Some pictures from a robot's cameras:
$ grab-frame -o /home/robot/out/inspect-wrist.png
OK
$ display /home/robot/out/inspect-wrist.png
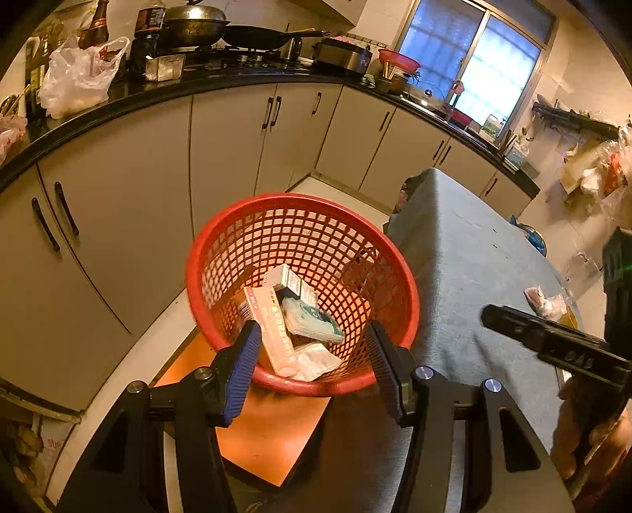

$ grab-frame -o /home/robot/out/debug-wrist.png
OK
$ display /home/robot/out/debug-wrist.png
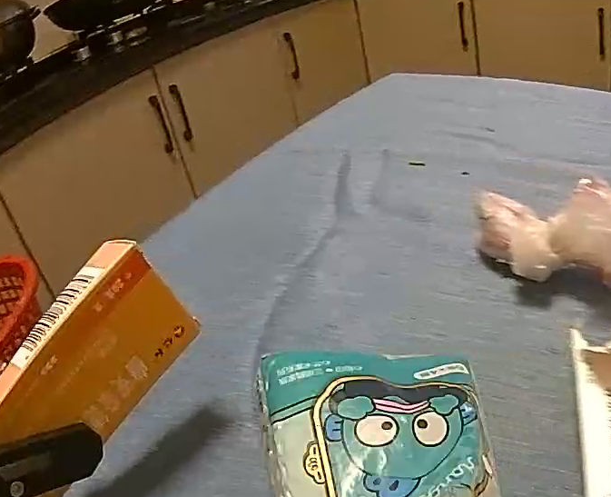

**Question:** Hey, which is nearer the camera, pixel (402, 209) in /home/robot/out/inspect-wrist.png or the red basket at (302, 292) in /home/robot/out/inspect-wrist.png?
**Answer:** The red basket at (302, 292) in /home/robot/out/inspect-wrist.png

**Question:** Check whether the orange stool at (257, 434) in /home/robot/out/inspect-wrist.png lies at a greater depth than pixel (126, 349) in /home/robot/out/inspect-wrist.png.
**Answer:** No

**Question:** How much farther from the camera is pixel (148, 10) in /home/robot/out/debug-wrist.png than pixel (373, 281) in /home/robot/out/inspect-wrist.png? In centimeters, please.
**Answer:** 102.8 cm

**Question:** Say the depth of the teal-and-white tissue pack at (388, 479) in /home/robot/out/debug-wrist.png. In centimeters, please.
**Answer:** Approx. 9.8 cm

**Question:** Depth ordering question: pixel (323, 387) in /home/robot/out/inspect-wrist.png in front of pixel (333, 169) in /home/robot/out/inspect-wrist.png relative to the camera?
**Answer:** Yes

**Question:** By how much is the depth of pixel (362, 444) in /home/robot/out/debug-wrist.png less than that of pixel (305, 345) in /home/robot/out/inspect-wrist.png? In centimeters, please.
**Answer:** 17.3 cm

